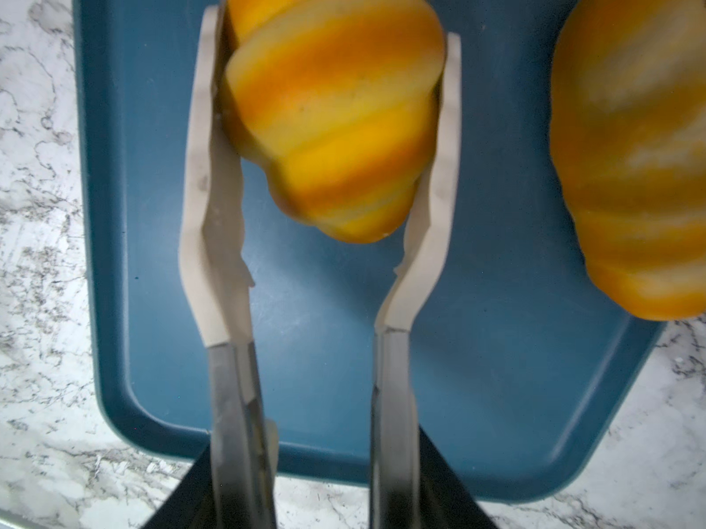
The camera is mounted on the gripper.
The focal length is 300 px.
The spot at pixel <84, 117> or the blue tray located at <484, 365>, farther from camera?
[a] the spot at pixel <84, 117> [b] the blue tray located at <484, 365>
-> [b]
How far is the ridged croissant located at <332, 119> from the blue tray located at <484, 365>?
[a] 149 millimeters [b] 70 millimeters [c] 33 millimeters [d] 317 millimeters
-> [a]
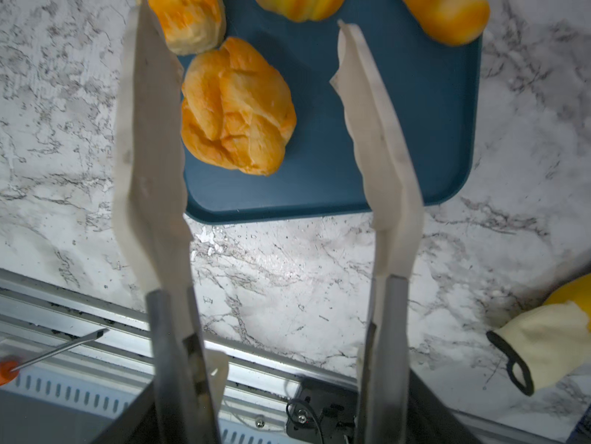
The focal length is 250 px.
The spot at pixel <362, 237> or the knotted bun located at <237, 107>, farther from camera?
[a] the spot at pixel <362, 237> [b] the knotted bun located at <237, 107>
-> [a]
How far is the spot at pixel <21, 158> from the knotted bun located at <237, 107>?
[a] 401 millimeters [b] 218 millimeters
-> [b]
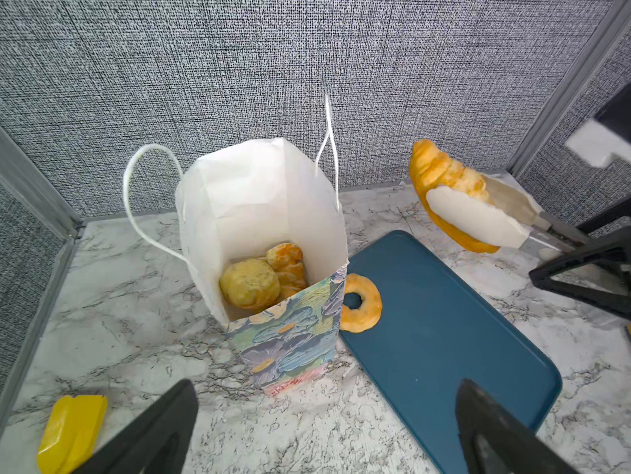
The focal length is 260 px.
The spot at pixel <419, 226> or the spot at pixel <338, 74>, farther from camera?
[a] the spot at pixel <419, 226> [b] the spot at pixel <338, 74>
-> [a]
How far is the spot at pixel <336, 239> from the spot at pixel <338, 74>?
[a] 399 millimeters [b] 733 millimeters
-> [a]
